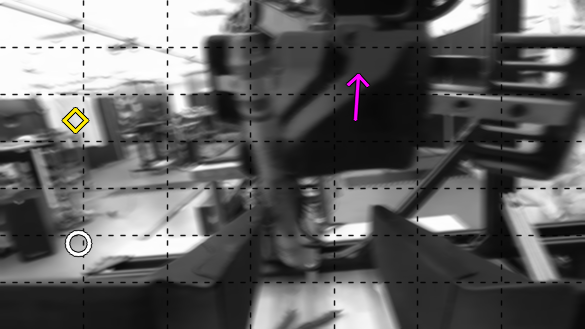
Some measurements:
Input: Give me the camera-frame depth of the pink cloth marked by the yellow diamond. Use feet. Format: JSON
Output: {"estimate_ft": 15.3}
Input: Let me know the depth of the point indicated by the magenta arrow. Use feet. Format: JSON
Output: {"estimate_ft": 0.4}
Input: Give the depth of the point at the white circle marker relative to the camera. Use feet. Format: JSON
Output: {"estimate_ft": 9.8}
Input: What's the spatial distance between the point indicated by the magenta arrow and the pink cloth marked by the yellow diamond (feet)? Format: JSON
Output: {"estimate_ft": 18.8}
